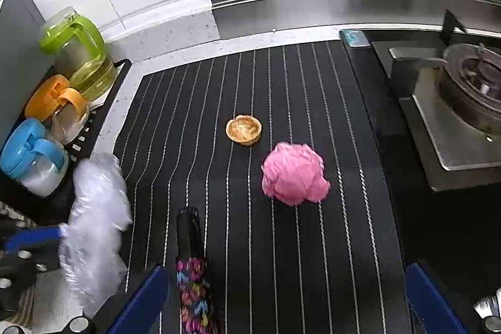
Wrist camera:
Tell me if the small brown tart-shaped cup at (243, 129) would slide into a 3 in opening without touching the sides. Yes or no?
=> Yes.
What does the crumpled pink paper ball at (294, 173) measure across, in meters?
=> 0.048 m.
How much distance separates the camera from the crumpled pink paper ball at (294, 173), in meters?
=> 0.215 m.
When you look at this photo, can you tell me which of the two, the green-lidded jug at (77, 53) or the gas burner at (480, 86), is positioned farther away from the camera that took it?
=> The green-lidded jug.
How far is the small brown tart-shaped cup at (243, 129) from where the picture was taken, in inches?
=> 10.9 in.
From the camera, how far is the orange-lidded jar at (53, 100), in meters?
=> 0.272 m.
